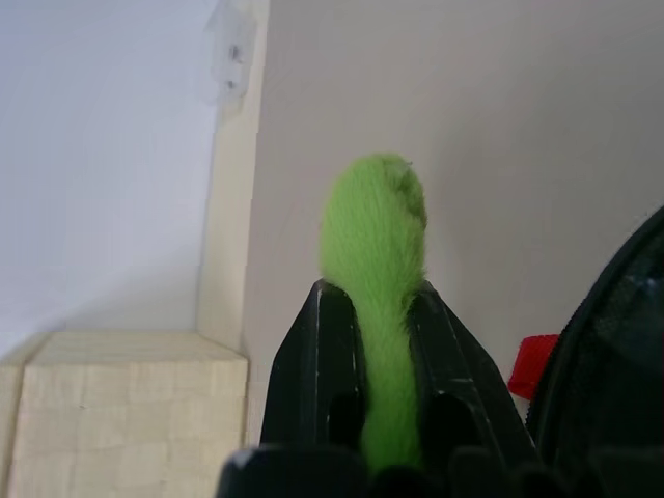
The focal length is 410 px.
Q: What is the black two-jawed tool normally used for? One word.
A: Grasping
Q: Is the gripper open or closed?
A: The gripper is closed on a fuzzy item.
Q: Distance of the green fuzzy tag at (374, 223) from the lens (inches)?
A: 3.0
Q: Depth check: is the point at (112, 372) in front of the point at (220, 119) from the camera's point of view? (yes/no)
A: yes
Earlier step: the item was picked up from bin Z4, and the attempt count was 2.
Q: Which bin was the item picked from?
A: The item was picked from bin Z4.
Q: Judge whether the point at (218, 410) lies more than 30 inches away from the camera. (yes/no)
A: no
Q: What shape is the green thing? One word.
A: Elongated
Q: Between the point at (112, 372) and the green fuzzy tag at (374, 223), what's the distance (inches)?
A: 12.4
